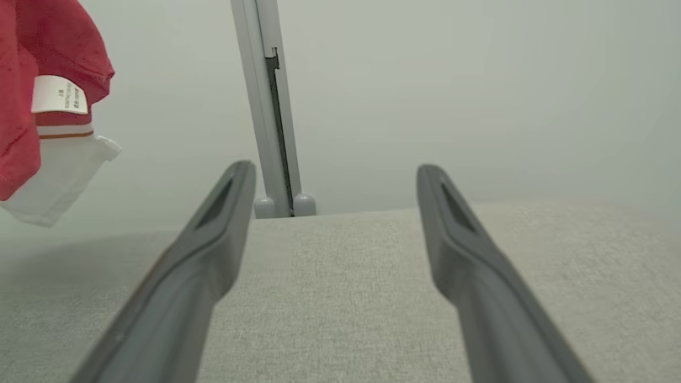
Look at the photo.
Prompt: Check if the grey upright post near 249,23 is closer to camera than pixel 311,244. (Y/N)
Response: N

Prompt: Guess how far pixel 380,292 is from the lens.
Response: Close to 32 cm.

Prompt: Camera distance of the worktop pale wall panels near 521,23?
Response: 57 cm, roughly.

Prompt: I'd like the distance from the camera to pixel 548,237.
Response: About 37 cm.

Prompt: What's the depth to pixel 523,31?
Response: It's 58 cm away.

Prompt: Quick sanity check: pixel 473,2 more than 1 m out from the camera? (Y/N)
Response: N

